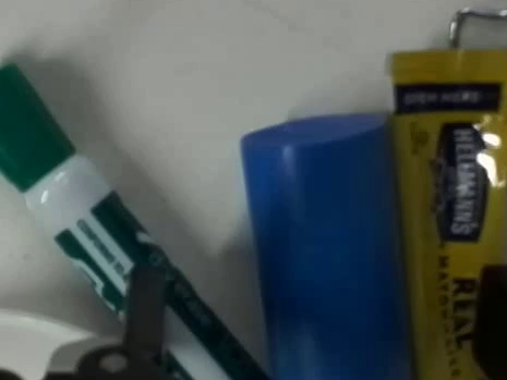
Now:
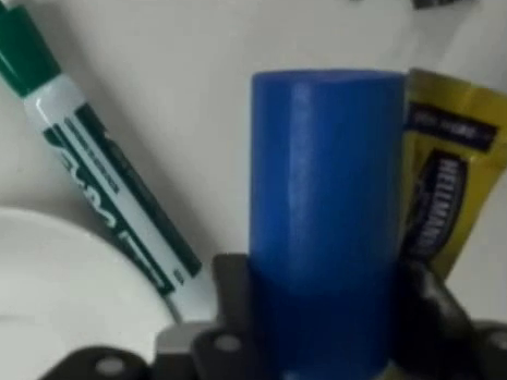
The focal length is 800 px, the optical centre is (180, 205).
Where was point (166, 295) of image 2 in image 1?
out of view
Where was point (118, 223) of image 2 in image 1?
hidden
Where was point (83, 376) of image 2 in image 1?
on the gripper
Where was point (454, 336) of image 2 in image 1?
on the gripper
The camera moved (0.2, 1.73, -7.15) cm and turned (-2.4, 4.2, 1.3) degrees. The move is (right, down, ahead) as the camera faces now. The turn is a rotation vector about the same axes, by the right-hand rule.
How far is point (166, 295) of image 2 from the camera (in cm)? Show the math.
Match in image 1: out of view, so can't triangulate
Depth by eye ≈ 25.6 cm
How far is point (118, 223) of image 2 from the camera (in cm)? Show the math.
Match in image 1: hidden, so can't triangulate
Depth by eye ≈ 24.7 cm
